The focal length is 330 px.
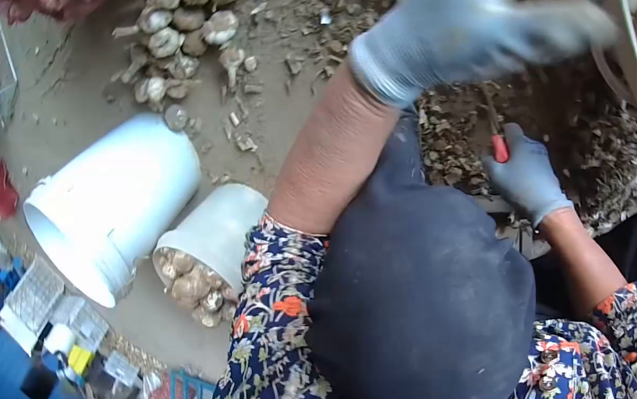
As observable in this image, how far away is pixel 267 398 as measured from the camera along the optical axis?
152 mm

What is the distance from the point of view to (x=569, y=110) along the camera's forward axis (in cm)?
38.7

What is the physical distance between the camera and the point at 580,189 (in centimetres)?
43.7

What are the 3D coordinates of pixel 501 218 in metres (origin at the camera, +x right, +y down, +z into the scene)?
(0.352, 0.031, 0.566)

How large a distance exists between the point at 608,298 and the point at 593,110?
308 millimetres

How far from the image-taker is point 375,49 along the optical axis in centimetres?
16.5

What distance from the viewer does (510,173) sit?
318 mm

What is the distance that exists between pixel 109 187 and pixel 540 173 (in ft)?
2.254

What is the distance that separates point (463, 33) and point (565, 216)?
25.4 centimetres

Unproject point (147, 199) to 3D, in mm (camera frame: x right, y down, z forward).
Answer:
(-347, -9, 600)

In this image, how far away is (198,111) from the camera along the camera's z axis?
26.41 inches

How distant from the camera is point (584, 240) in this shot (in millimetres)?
260

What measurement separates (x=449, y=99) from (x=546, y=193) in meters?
0.250

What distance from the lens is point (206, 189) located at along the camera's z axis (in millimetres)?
776

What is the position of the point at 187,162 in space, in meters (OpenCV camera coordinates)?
(-0.309, -0.091, 0.727)

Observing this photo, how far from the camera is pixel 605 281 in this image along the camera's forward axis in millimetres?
234

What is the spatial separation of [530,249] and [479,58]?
50.2cm
